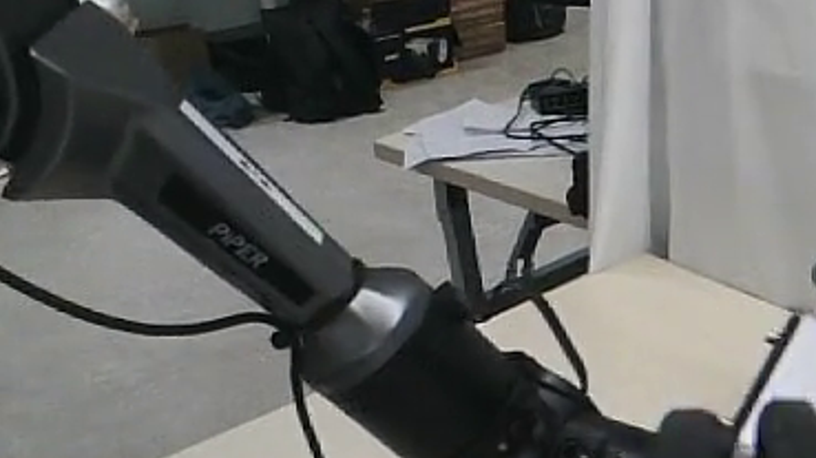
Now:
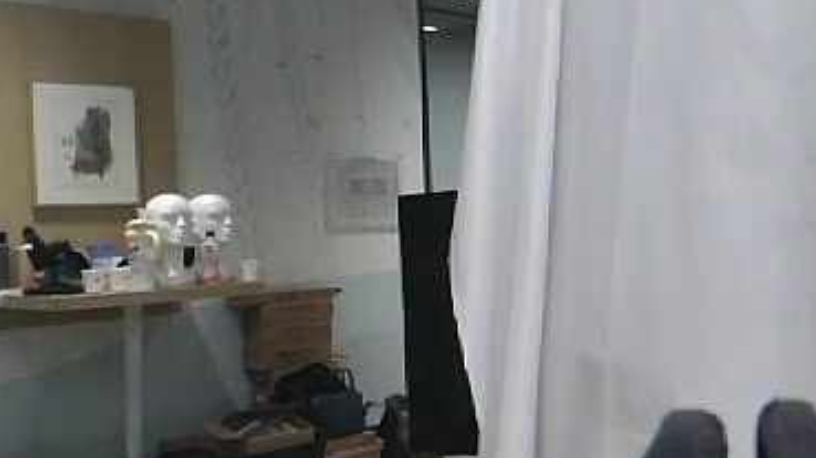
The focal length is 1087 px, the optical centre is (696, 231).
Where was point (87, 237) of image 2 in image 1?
out of view
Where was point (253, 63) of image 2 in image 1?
out of view
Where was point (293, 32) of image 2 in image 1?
out of view
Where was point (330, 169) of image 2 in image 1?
out of view
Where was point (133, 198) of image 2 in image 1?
out of view
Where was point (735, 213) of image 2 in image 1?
out of view
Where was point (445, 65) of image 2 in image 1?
out of view
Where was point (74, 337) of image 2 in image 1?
out of view
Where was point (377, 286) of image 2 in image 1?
out of view
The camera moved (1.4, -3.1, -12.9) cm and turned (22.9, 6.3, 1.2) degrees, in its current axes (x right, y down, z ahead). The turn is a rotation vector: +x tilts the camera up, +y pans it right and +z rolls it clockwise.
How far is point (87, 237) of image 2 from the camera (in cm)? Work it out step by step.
In image 1: out of view, so can't triangulate
Depth ≈ 490.9 cm
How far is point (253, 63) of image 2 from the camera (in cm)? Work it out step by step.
In image 1: out of view, so can't triangulate
Depth ≈ 552.3 cm
